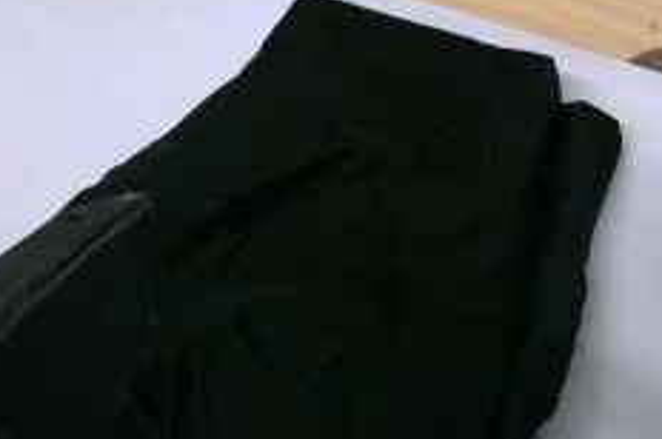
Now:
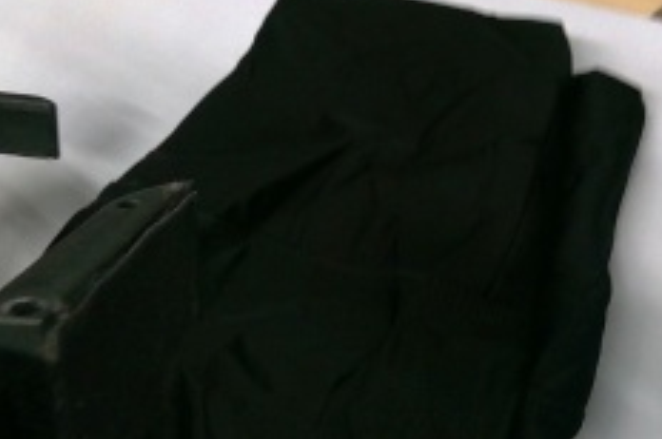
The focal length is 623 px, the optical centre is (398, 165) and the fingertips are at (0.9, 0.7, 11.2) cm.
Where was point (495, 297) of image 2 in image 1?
[488, 289]
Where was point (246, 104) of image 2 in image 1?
[253, 104]
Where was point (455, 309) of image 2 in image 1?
[450, 297]
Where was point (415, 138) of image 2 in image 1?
[415, 147]
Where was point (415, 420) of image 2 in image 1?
[407, 396]
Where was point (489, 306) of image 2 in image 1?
[480, 297]
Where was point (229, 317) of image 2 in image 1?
[233, 296]
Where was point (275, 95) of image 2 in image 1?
[281, 99]
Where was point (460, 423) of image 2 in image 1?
[450, 399]
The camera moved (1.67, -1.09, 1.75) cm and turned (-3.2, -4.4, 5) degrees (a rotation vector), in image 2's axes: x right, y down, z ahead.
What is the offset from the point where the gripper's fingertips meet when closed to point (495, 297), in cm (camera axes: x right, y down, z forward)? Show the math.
In image 1: (488, 289)
Lens distortion: small
With the camera's turn undone = (488, 289) rotated by (3.2, 4.4, -5) degrees = (545, 244)
Shift in y = 244 - 297 = -53 px
Pixels from centre = 244 - 165 = 79 px
Depth = (focal length * move down - pixels from centre * move ahead) / shift = (623 * (-1.09) - 79 * 1.75) / (-53) = (-679.07 - 138.25) / (-53) = -817.32 / (-53) = 15.4 cm
Right of the camera = (x - centre x) * depth / focal length = (495 - 398) * 15.4 / 623 = 2.4 cm
Down from the camera = (y - centre y) * depth / focal length = (297 - 165) * 15.4 / 623 = 3.3 cm
Offset = (right, down, depth) - fingertips = (2.4, 3.3, 15.4) - (0.9, 0.7, 11.2) = (1.5, 2.6, 4.2) cm
Between the fingers? no
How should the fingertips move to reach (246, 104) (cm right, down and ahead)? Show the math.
In image 1: (253, 104)
Lens distortion: small
With the camera's turn undone = (253, 104) rotated by (3.2, 4.4, -5) degrees = (296, 81)
Shift in x = 296 - 246 = 50 px
Pixels from centre = 296 - 398 = -102 px
Depth = (focal length * move right - pixels from centre * move ahead) / shift = (623 * 1.67 - (-102) * 1.75) / 50 = (1040.41 - (-178.5)) / 50 = 1218.91 / 50 = 24.4 cm
Right of the camera = (x - centre x) * depth / focal length = (246 - 398) * 24.4 / 623 = -6.0 cm
Down from the camera = (y - centre y) * depth / focal length = (104 - 165) * 24.4 / 623 = -2.4 cm
Offset = (right, down, depth) - fingertips = (-6.0, -2.4, 24.4) - (0.9, 0.7, 11.2) = (-6.9, -3.1, 13.2) cm
Between the fingers? no
